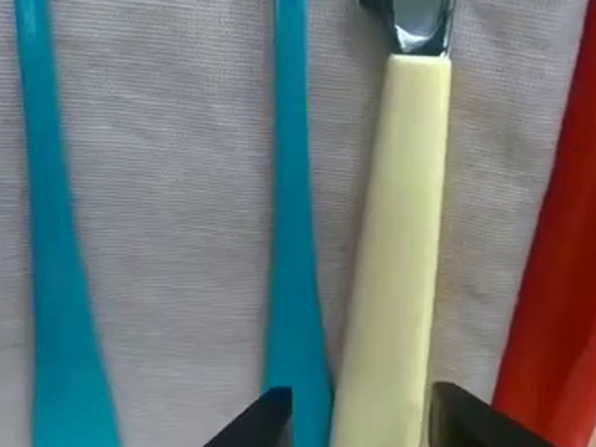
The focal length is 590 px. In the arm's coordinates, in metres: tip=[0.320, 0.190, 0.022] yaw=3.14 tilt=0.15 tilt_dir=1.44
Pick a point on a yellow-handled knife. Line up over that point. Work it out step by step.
Yellow-handled knife: pixel (392, 324)
Spot straight below the gripper: (355, 375)
Gap right in the image ≈ 0.006 m
Gap up in the image ≈ 0.011 m
Image right, in the arm's axes = (cos(yaw), sin(yaw)) = (cos(3.14), sin(3.14)) = (-1.000, 0.002)
Image up, in the arm's axes = (-sin(yaw), cos(yaw)) = (-0.002, -1.000)
Move = gap right * image right + gap up * image up = 0.006 * (-1.000, 0.002) + 0.011 * (-0.002, -1.000) = (-0.006, -0.011) m
Goal = tip + move = (0.320, 0.190) + (-0.006, -0.011) = (0.314, 0.179) m
Length of the move = sqrt((-0.006)^2 + (-0.011)^2) = 0.013 m
Lined up already (within 0.02 m)? 0.013 < 0.02, so yes
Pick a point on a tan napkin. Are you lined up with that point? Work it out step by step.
Tan napkin: pixel (173, 196)
Spot straight below the gripper: (355, 375)
Gap right in the image ≈ -0.035 m
Gap up in the image ≈ 0.035 m
Image right, in the arm's axes = (cos(yaw), sin(yaw)) = (cos(3.14), sin(3.14)) = (-1.000, 0.002)
Image up, in the arm's axes = (-sin(yaw), cos(yaw)) = (-0.002, -1.000)
Move = gap right * image right + gap up * image up = -0.035 * (-1.000, 0.002) + 0.035 * (-0.002, -1.000) = (0.035, -0.035) m
Goal = tip + move = (0.320, 0.190) + (0.035, -0.035) = (0.355, 0.155) m
Length of the move = sqrt(0.035^2 + (-0.035)^2) = 0.049 m
Lined up (within 0.02 m)? 0.049 >= 0.02, so no
